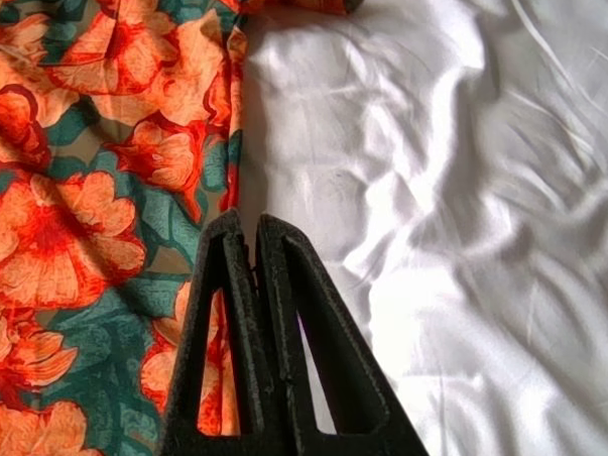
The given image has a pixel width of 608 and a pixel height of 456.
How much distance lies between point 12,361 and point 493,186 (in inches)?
11.30

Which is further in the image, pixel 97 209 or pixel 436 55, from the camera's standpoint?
pixel 436 55

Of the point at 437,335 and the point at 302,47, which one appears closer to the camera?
the point at 437,335

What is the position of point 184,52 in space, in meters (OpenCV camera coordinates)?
(-0.085, -0.123, 0.453)

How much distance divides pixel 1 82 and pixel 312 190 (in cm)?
22.4

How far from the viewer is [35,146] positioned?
0.395 meters

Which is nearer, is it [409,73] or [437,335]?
[437,335]

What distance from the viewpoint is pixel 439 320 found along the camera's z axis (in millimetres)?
347

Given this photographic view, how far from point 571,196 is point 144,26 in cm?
29.9

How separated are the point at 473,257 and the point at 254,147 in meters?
0.144

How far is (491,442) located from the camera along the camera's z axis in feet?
1.030

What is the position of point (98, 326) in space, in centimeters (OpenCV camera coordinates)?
(-10.7, 5.1, 32.6)

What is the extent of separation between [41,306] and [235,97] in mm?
175

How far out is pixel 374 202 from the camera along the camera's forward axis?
389mm

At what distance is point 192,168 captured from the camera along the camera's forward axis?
39.3 cm

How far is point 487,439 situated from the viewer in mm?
315

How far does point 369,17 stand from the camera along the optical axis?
485mm

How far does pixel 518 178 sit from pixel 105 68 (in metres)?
0.280

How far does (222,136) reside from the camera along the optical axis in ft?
1.287

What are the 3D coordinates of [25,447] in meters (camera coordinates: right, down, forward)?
(-0.132, 0.105, 0.289)

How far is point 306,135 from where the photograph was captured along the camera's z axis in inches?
16.37
